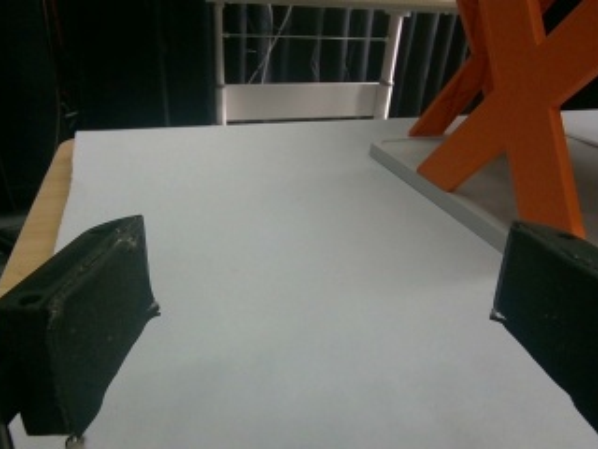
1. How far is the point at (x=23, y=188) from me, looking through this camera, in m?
1.438 meters
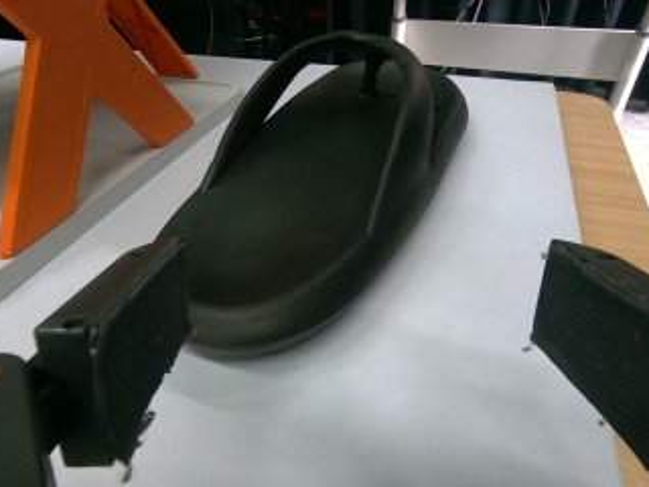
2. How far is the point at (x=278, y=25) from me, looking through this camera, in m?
1.678 meters
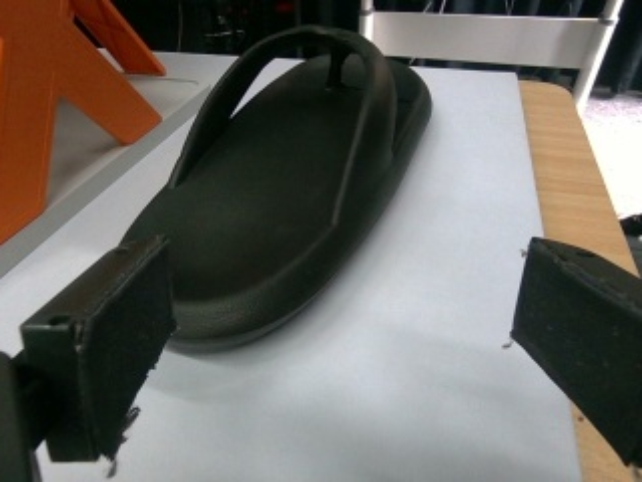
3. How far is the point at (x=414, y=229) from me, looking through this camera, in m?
0.215 meters
